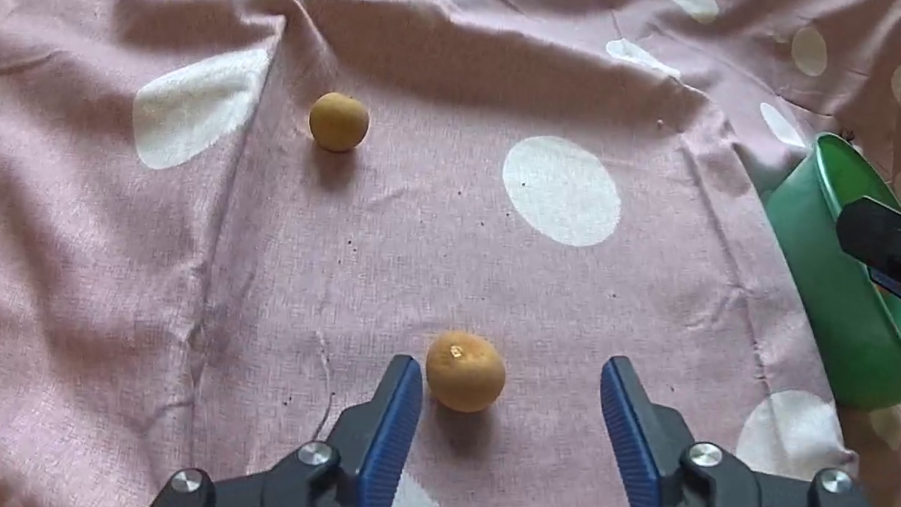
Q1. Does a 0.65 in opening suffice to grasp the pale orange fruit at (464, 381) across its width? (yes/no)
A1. No.

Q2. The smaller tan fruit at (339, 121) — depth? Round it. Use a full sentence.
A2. The smaller tan fruit at (339, 121) is at a depth of 7 in.

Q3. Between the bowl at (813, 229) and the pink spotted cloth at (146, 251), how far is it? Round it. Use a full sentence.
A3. The Euclidean distance from the pink spotted cloth to the bowl measures 12 in.

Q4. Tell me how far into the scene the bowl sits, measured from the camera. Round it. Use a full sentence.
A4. The picture puts the bowl at a depth of 9 in.

